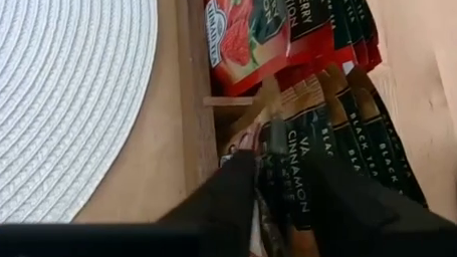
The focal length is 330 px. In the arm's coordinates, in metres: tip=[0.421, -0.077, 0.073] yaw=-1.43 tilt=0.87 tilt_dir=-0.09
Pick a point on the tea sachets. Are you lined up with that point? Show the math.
Tea sachets: pixel (271, 4)
Where the gripper would land if it went straight down: (280, 156)
Error right in the picture ≈ -0.008 m
Error up in the picture ≈ 0.049 m
Picture right, in the arm's axes = (cos(yaw), sin(yaw)) = (cos(-1.43), sin(-1.43)) = (0.140, -0.990)
Picture up, in the arm's axes = (-sin(yaw), cos(yaw)) = (0.990, 0.140)
Move = error right × picture right + error up × picture up = -0.008 × (0.140, -0.990) + 0.049 × (0.990, 0.140) = (0.047, 0.015) m
New position = tip + move = (0.421, -0.077) + (0.047, 0.015) = (0.468, -0.062) m
Distance to move = √(0.047² + 0.015²) = 0.049 m
Lined up (within 0.02 m)? 0.049 ≥ 0.02, so no
